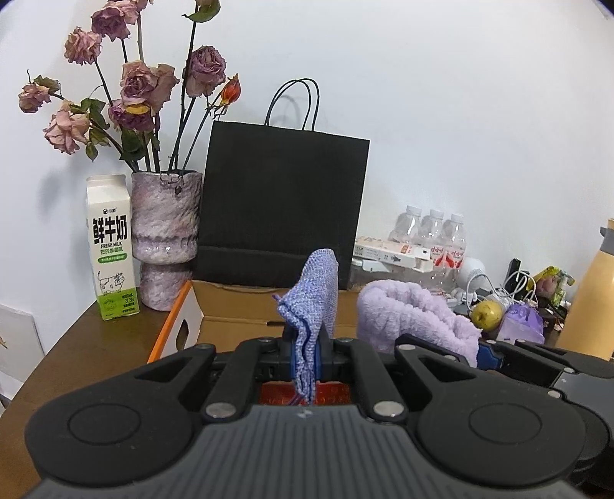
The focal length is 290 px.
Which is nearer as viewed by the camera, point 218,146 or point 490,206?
point 218,146

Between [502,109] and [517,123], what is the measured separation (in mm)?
67

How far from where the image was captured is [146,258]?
411mm

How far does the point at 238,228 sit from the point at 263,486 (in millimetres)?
424

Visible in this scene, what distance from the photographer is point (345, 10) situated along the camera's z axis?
437 millimetres

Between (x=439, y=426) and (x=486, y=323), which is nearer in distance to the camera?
(x=439, y=426)

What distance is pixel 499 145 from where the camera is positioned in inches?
22.58

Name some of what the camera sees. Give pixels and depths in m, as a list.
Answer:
- black paper bag (284, 204): 0.440 m
- open cardboard box (238, 307): 0.461 m
- wooden table (73, 357): 0.285 m
- blue woven pouch (313, 307): 0.123 m

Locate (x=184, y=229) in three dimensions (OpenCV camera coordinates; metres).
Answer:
(-0.194, -0.042, 0.428)

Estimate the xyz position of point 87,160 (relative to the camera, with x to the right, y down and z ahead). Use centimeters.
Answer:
(-46.4, -20.4, 45.4)

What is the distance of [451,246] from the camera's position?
58.8 cm

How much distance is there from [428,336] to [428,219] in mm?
494

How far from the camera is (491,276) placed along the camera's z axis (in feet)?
2.237

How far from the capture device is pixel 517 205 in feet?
2.076

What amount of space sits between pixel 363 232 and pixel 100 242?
0.497 metres

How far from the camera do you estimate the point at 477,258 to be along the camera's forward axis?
2.159 feet

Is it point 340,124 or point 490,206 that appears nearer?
point 340,124

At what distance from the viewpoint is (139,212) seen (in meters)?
0.396
